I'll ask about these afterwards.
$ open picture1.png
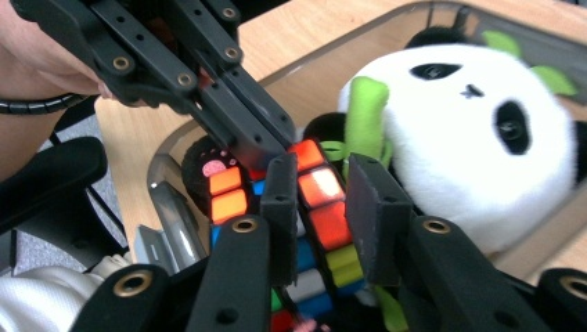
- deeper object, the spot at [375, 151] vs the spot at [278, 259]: The spot at [375, 151].
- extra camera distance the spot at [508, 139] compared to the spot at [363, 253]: 7 cm.
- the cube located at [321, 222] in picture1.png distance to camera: 10 cm.
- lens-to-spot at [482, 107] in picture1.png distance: 15 cm.
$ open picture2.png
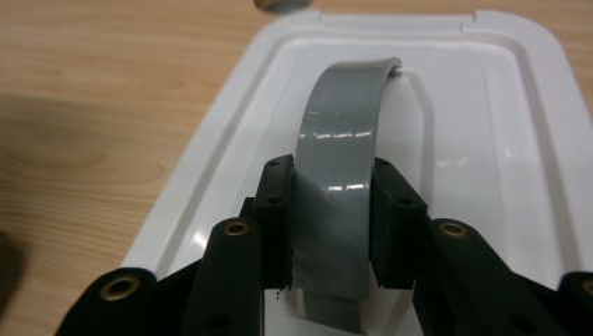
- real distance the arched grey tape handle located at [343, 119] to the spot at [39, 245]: 16 cm.
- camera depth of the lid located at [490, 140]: 16 cm.
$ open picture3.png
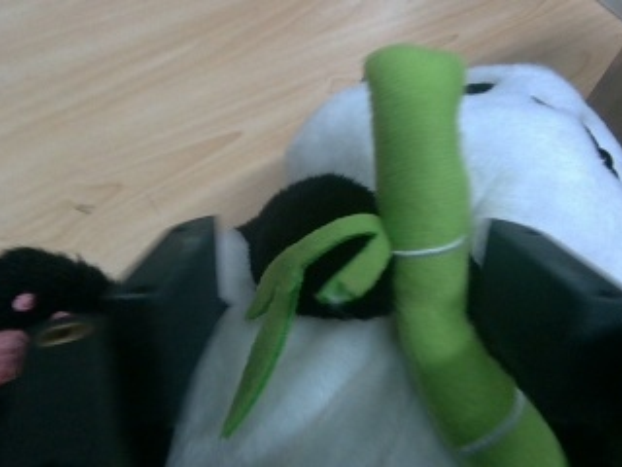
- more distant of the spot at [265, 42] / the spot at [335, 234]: The spot at [265, 42].
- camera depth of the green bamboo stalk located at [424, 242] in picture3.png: 8 cm.
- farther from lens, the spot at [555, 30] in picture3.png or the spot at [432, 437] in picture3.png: The spot at [555, 30] in picture3.png.
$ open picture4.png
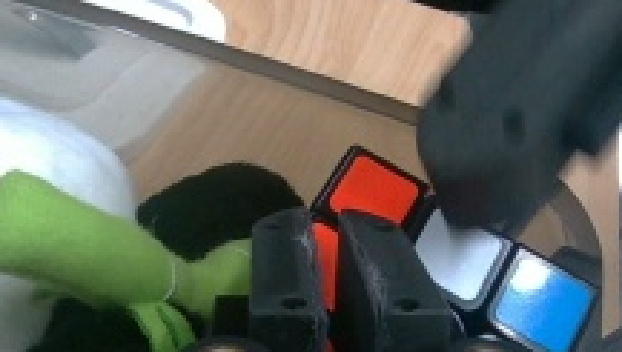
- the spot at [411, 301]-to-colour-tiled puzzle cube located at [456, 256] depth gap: 3 cm.
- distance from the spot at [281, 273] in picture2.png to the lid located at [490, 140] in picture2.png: 14 cm.
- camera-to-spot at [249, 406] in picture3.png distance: 9 cm.
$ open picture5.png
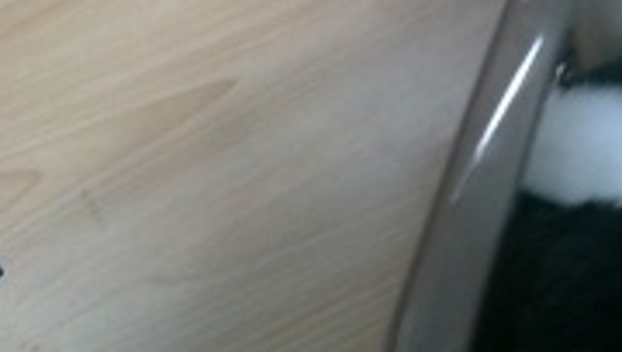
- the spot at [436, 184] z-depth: 25 cm.
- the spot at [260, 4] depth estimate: 28 cm.
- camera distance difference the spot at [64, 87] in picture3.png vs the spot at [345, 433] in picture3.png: 17 cm.
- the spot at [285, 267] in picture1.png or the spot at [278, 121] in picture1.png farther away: The spot at [278, 121] in picture1.png.
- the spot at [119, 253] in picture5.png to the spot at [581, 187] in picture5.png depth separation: 9 cm.
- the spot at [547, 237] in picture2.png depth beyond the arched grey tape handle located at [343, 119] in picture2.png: 3 cm.
